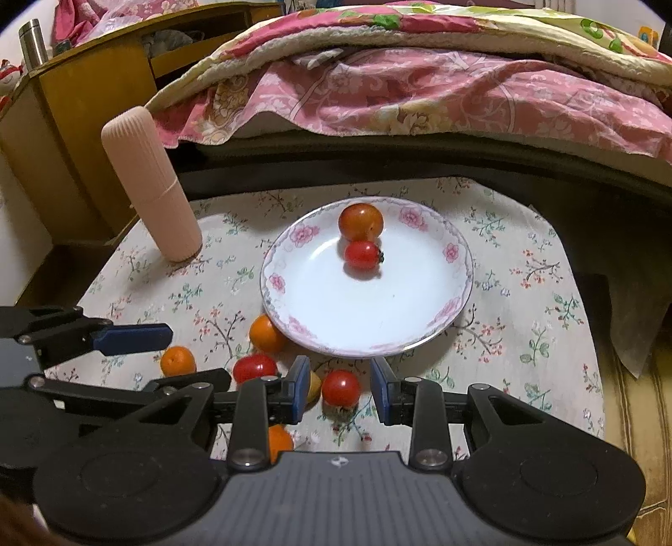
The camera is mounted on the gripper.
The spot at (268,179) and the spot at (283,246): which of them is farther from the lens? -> the spot at (268,179)
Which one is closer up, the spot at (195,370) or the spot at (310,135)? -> the spot at (195,370)
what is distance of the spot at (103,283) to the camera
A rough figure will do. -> ~331 mm
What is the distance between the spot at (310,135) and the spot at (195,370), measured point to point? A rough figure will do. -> ~292 mm
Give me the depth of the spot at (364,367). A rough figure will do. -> ~238 mm
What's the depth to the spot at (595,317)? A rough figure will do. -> ~391 mm
